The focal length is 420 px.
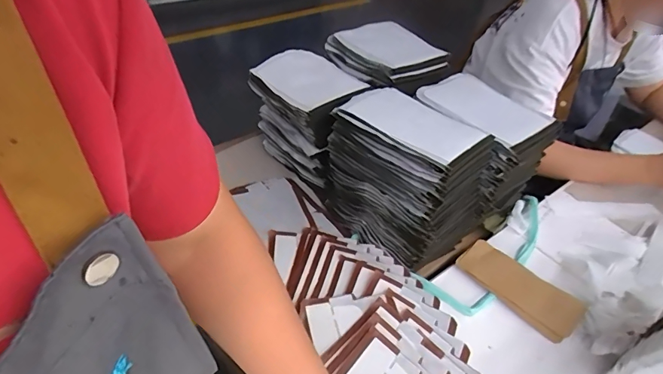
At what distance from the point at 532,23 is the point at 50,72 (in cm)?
89.6

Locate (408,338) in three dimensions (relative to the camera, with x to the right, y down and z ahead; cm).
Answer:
(9.5, 18.6, 51.7)

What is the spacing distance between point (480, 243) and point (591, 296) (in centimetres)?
16.2

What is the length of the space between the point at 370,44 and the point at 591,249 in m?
0.556

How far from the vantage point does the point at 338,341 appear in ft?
1.685

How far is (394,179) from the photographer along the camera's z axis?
1.825 feet

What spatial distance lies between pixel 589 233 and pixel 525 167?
21.8cm

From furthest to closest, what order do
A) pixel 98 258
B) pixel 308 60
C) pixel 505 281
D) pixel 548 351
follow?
1. pixel 308 60
2. pixel 505 281
3. pixel 548 351
4. pixel 98 258

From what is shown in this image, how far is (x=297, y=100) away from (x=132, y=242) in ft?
1.708

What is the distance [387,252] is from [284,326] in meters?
0.314

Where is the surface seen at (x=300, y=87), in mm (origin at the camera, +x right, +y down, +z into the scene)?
(-51, -163, 693)

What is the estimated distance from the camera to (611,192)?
78.0 cm

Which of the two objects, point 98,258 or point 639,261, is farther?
point 639,261

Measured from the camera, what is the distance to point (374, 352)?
49.5 centimetres

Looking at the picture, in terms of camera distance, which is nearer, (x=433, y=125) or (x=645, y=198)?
(x=433, y=125)

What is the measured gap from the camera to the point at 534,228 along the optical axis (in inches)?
27.27

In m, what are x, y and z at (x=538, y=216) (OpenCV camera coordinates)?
(0.356, 0.050, 0.726)

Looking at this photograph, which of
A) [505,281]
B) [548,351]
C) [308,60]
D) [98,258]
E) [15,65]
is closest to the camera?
[15,65]

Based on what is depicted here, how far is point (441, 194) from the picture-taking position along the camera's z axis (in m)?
0.512

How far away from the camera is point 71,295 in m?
0.160

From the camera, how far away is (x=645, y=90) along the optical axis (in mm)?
967

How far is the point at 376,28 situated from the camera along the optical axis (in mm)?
864

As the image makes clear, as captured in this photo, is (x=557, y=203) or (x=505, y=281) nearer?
(x=505, y=281)
